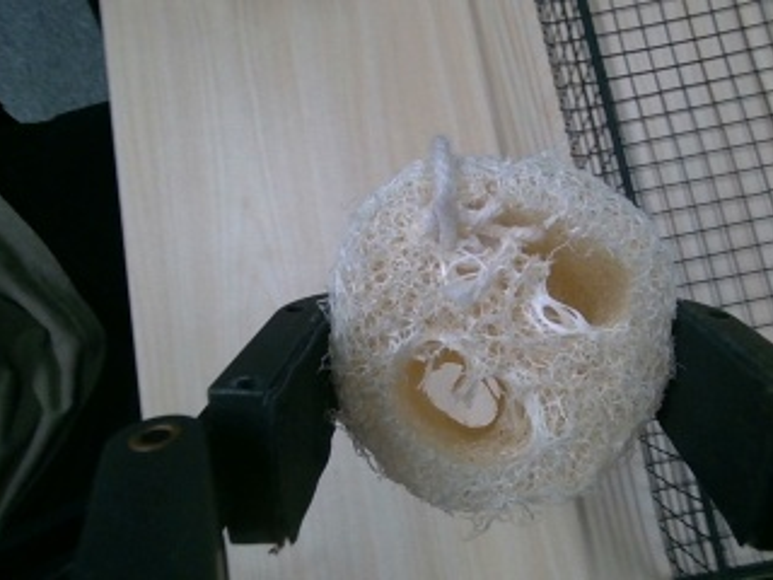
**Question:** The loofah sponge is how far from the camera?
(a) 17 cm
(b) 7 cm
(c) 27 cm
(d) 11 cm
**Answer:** b

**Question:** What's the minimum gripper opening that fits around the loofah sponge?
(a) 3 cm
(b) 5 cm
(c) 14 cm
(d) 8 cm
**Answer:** b

